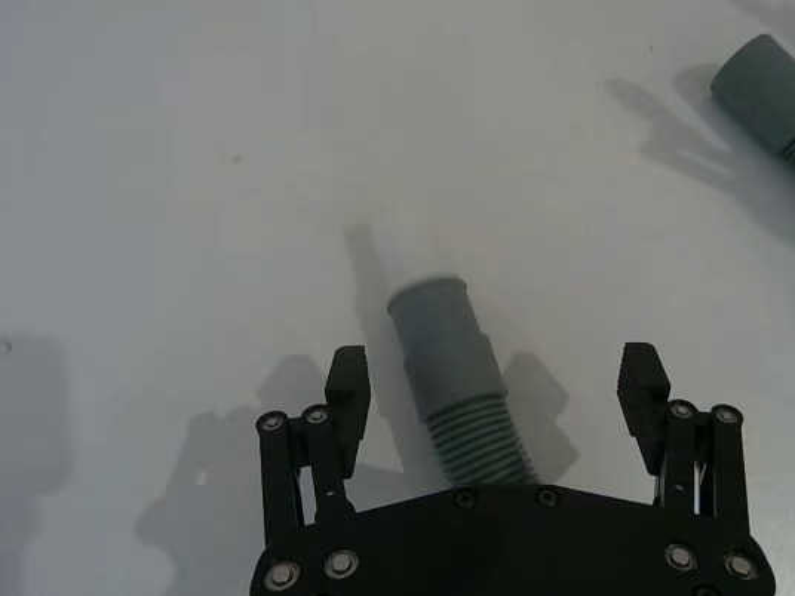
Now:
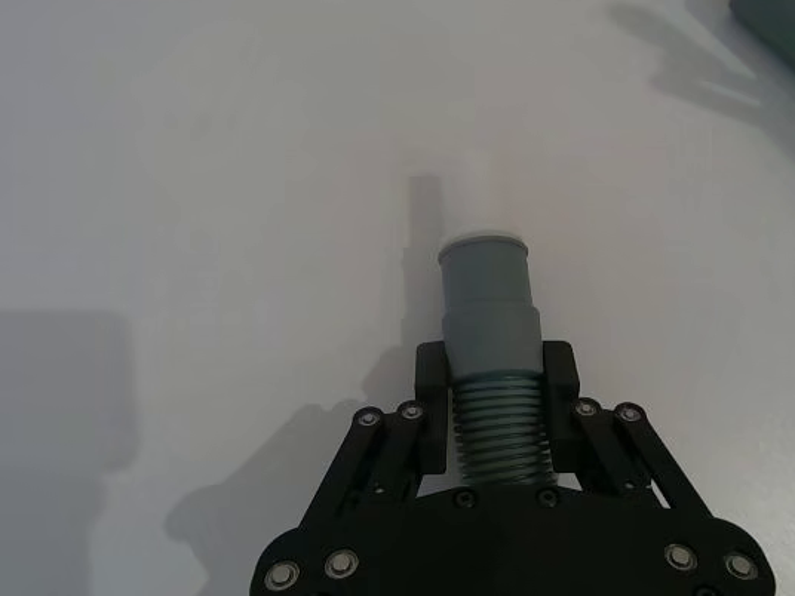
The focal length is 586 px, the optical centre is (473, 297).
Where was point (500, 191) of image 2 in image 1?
[500, 235]
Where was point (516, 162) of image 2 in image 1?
[516, 209]
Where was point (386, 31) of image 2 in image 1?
[406, 85]
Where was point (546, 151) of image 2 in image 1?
[543, 202]
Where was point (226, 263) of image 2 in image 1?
[247, 279]
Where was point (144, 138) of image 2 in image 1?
[181, 162]
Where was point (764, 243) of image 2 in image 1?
[734, 299]
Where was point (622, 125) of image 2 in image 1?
[612, 184]
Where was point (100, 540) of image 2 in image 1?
[107, 529]
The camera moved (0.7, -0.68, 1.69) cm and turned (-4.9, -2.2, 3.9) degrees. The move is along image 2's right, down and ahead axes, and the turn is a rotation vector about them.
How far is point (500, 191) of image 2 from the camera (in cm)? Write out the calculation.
In image 1: (500, 235)
Lens distortion: small
Without the rotation = (500, 235) rotated by (4.9, 2.2, -3.9) degrees = (517, 181)
Parallax in x = 517 - 500 = 17 px
Pixels from centre = 517 - 473 = 44 px
Depth = (focal length · move right - pixels from centre · move ahead) / parallax = (586 · 0.7 - 44 · 1.69) / 17 = (410.2 - 74.36) / 17 = 335.84 / 17 = 19.8 cm
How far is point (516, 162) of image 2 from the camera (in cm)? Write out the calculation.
In image 1: (516, 209)
Lens distortion: small
Without the rotation = (516, 209) rotated by (4.9, 2.2, -3.9) degrees = (532, 153)
Parallax in x = 532 - 516 = 16 px
Pixels from centre = 532 - 473 = 59 px
Depth = (focal length · move right - pixels from centre · move ahead) / parallax = (586 · 0.7 - 59 · 1.69) / 16 = (410.2 - 99.71) / 16 = 310.49 / 16 = 19.4 cm
